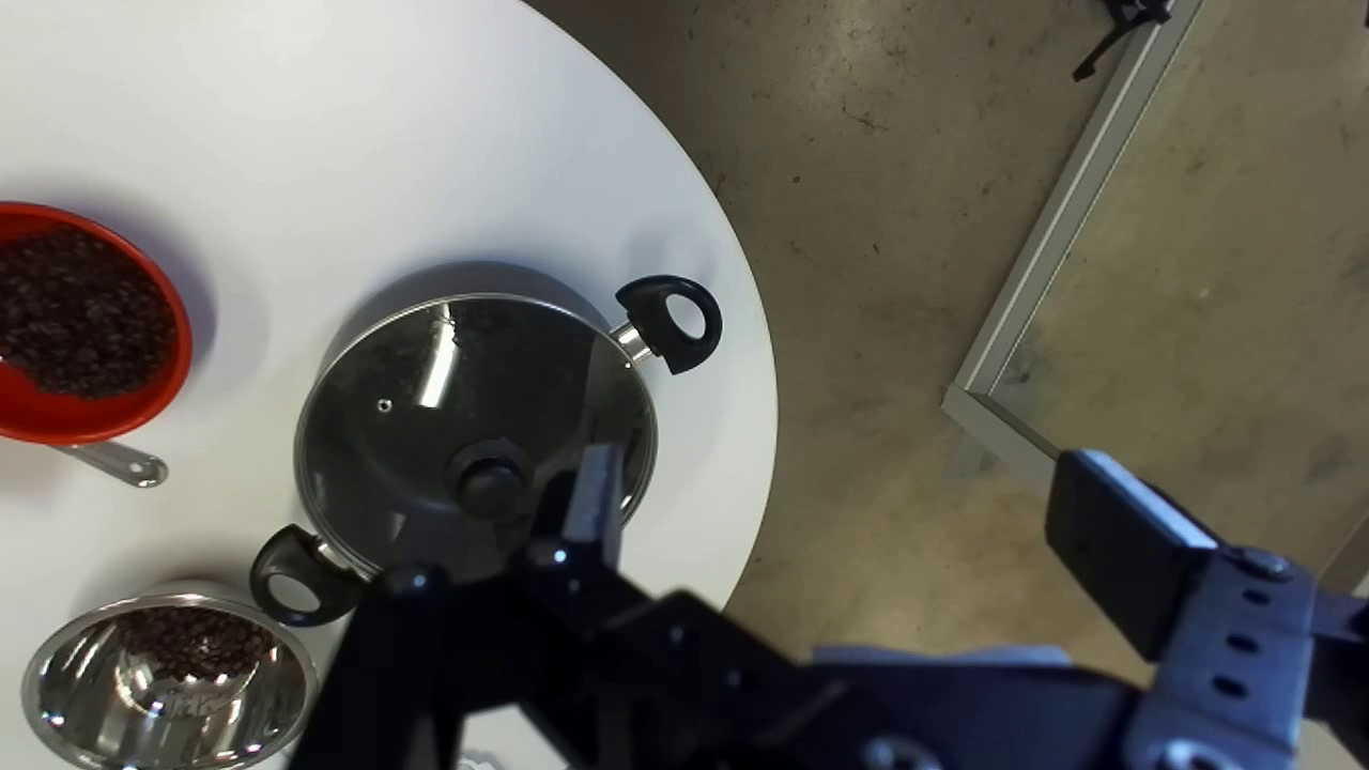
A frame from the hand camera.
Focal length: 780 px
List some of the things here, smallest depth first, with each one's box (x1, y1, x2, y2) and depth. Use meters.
pot with glass lid: [250, 263, 722, 626], 0.524 m
metal spoon: [52, 442, 169, 489], 0.591 m
stainless steel bowl: [21, 581, 318, 770], 0.596 m

